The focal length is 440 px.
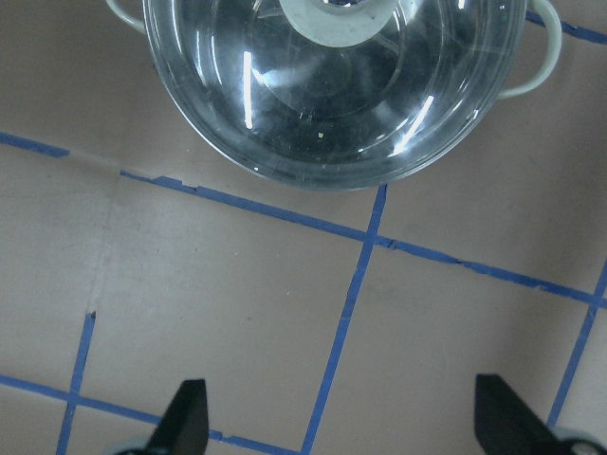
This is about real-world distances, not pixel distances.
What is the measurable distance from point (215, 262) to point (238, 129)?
17.1cm

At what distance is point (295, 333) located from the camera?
43.7 centimetres

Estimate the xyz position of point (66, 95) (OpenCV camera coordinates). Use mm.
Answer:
(-223, -124, 411)

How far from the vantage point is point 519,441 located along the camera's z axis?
115 millimetres

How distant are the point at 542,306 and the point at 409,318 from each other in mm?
132

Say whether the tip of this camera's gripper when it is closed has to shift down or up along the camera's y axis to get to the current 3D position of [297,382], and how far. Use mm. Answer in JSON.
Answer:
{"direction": "down", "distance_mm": 98}

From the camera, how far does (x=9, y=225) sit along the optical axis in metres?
0.424

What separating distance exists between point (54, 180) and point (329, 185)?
11.31 inches

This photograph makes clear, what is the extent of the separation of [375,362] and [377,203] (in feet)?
0.523

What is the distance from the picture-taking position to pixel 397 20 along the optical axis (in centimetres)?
36.7

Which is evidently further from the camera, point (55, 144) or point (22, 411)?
point (22, 411)

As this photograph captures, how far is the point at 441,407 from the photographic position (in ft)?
1.465

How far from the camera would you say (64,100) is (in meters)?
0.411

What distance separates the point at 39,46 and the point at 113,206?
0.527ft

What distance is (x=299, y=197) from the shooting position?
0.423 meters

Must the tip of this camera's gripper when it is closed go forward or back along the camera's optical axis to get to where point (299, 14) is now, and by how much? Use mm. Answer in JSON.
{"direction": "forward", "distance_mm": 83}

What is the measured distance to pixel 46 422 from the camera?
0.446 meters

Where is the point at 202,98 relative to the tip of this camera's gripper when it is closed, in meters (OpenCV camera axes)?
(-0.079, -0.142, 0.128)

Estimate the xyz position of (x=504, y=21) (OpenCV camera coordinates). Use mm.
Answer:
(129, -134, 286)

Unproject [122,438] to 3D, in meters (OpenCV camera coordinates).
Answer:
(-0.186, 0.215, 0.449)

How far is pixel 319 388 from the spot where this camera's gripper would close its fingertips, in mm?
302

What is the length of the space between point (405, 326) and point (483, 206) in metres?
0.139

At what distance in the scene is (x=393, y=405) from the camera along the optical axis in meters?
0.446

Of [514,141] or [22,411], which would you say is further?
[22,411]
